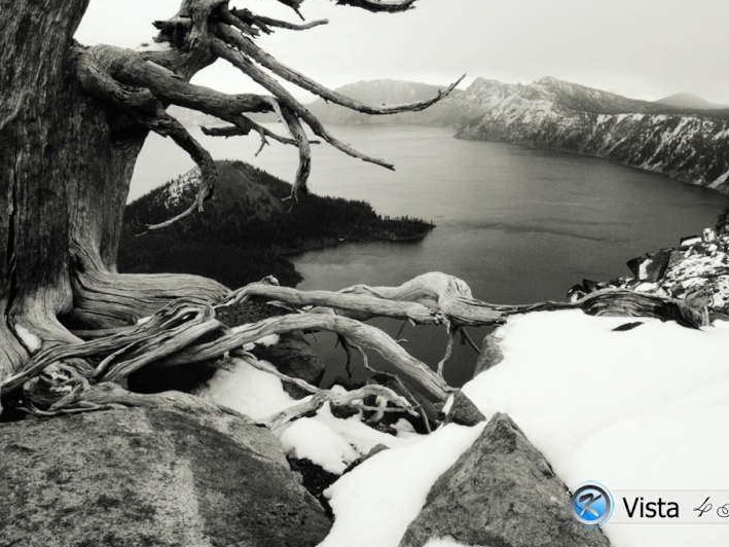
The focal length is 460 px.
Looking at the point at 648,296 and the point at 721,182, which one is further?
the point at 721,182

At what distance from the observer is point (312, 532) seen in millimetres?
3207

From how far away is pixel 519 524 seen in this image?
93.3 inches

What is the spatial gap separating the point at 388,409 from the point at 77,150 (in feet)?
17.1

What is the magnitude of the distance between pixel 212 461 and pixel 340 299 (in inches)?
152

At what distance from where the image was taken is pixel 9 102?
17.3 ft

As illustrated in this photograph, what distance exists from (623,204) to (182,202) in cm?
5496

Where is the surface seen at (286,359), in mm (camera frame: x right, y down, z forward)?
(-1221, 1336, 7339)

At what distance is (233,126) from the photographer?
268 inches

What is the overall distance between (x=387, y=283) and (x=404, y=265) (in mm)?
3982

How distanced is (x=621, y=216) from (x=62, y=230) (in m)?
53.4

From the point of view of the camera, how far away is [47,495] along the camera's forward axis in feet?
9.84

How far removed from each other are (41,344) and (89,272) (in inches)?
60.9

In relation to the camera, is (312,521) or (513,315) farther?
(513,315)

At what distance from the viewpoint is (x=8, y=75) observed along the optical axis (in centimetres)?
522

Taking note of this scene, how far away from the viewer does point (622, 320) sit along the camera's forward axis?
5.03 m

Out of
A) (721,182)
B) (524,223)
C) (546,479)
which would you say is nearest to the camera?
(546,479)

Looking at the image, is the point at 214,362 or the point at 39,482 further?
the point at 214,362

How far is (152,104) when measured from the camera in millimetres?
5924

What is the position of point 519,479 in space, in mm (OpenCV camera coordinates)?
(841, 1113, 2538)

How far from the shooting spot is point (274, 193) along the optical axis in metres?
66.8

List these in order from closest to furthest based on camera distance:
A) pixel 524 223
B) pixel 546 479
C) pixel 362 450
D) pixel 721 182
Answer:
pixel 546 479 < pixel 362 450 < pixel 524 223 < pixel 721 182

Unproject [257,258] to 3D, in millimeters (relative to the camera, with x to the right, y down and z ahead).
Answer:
(-9166, -1320, 40024)
